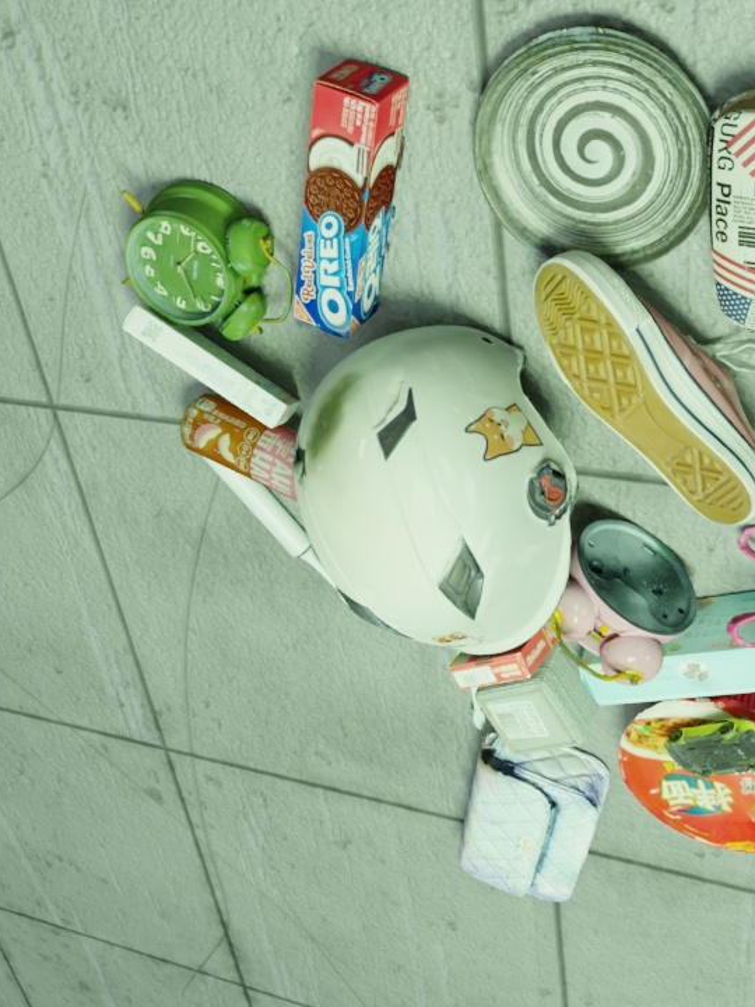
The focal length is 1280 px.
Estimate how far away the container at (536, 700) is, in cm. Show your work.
Edge pixels: (484, 721), (578, 672)
Actual size across the line of sight ≈ 9.7 cm
Size in pixels = √((578 - 484)² + (721 - 672)²) = 106 px
Depth = focal length × actual size / size in pixels = 1280 × 9.7 / 106 = 117.1 cm
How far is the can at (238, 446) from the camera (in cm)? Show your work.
Edge pixels: (184, 411), (294, 466)
Actual size across the line of sight ≈ 11.2 cm
Size in pixels = √((294 - 184)² + (466 - 411)²) = 123 px
Depth = focal length × actual size / size in pixels = 1280 × 11.2 / 123 = 116.6 cm
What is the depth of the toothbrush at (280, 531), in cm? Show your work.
Edge pixels: (224, 466), (336, 589)
Actual size across the line of sight ≈ 16.3 cm
Size in pixels = √((336 - 224)² + (589 - 466)²) = 166 px
Depth = focal length × actual size / size in pixels = 1280 × 16.3 / 166 = 125.7 cm
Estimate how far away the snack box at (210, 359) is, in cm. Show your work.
Edge pixels: (129, 311), (289, 418)
Actual size across the line of sight ≈ 17.0 cm
Size in pixels = √((289 - 129)² + (418 - 311)²) = 192 px
Depth = focal length × actual size / size in pixels = 1280 × 17.0 / 192 = 113.3 cm
